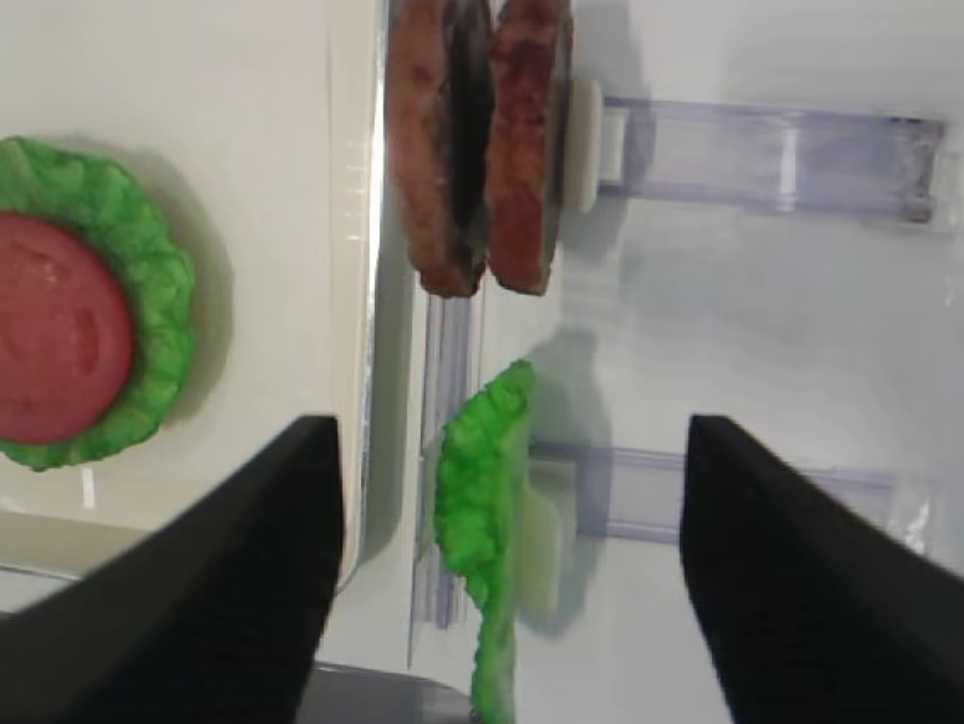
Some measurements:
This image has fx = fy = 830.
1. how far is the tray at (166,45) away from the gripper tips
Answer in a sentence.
The tray at (166,45) is 24.5 cm away.
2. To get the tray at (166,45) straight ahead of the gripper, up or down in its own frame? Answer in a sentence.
Shift up.
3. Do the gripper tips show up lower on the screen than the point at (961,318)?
Yes.
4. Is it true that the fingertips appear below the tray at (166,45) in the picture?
Yes.
